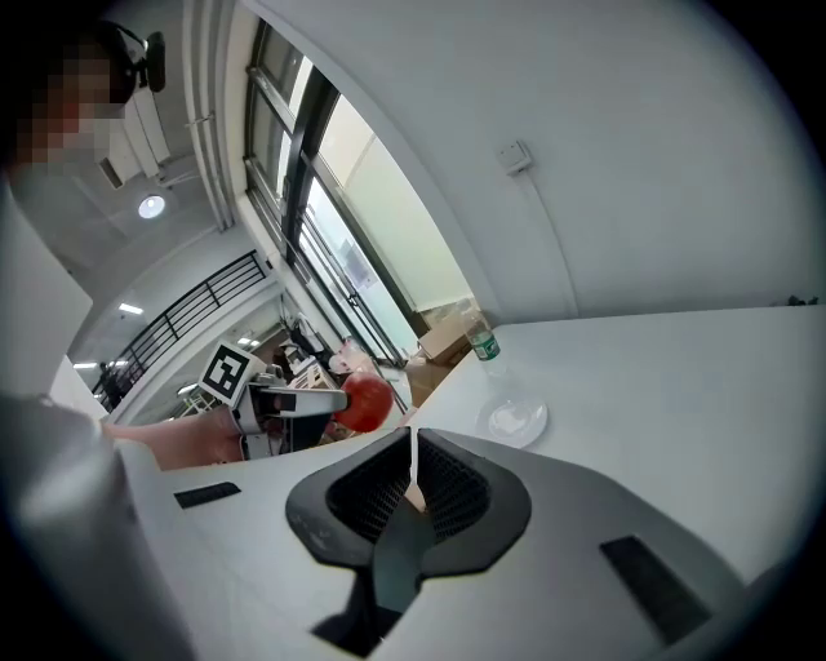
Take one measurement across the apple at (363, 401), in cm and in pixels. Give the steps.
True size: about 5.6 cm
Edge pixels: (348, 397), (392, 409)
Size in the image = sqrt((392 - 348)^2 + (409 - 397)^2) = 46 px
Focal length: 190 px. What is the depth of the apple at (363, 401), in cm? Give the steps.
Distance from the camera = focal length * true size / size in the image = 190 * 5.6 / 46 = 23.1 cm
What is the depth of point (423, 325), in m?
1.665
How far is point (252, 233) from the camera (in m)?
2.730
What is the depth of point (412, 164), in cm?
58.2
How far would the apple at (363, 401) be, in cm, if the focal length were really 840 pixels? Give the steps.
Distance from the camera = focal length * true size / size in the image = 840 * 5.6 / 46 = 102.3 cm
